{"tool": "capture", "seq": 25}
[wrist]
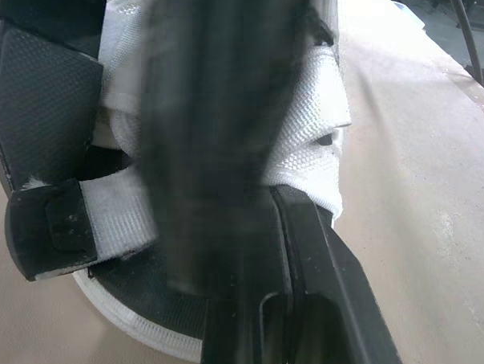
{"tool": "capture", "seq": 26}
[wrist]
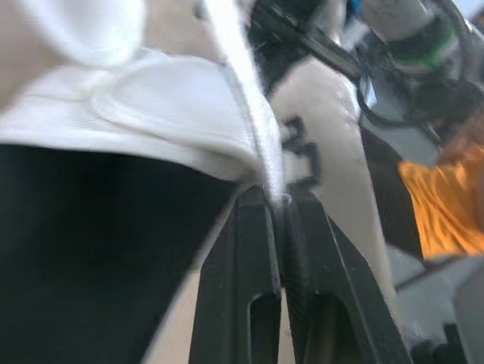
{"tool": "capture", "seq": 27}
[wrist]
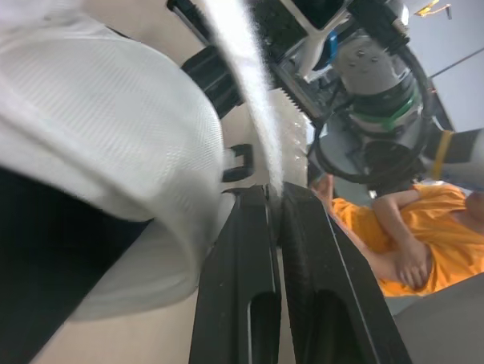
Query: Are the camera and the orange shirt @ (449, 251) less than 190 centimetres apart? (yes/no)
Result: yes
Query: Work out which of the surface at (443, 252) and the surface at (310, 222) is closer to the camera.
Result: surface at (310, 222)
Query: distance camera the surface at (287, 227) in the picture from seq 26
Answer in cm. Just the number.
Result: 7.3
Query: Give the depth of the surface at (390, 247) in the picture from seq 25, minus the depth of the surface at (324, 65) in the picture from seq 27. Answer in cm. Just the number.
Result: -6.2
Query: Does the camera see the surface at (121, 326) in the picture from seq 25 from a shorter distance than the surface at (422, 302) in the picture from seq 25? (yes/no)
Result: yes
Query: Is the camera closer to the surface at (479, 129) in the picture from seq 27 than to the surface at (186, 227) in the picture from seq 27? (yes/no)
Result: no
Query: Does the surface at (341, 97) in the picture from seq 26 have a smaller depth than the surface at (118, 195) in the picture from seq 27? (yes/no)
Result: no
